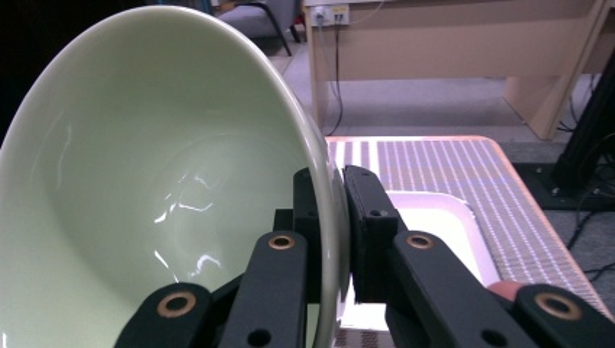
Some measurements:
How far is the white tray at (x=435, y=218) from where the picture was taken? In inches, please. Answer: Approximately 12.6 inches
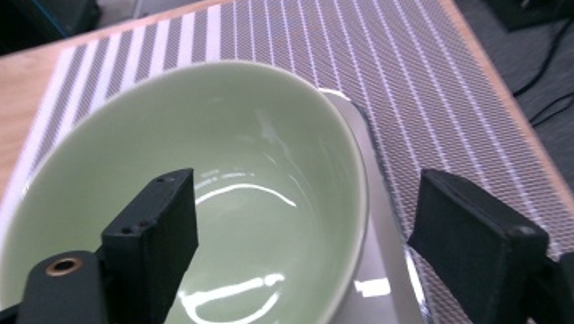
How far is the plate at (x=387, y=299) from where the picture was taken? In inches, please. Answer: Approximately 5.5 inches
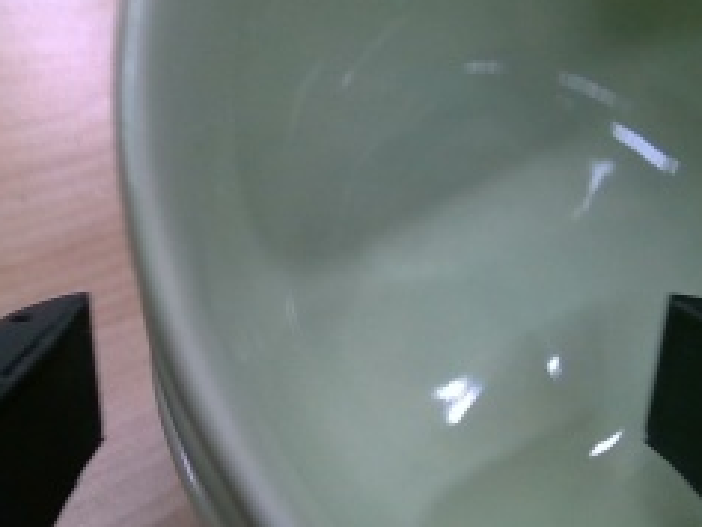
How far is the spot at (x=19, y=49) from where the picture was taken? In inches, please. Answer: Approximately 8.0 inches
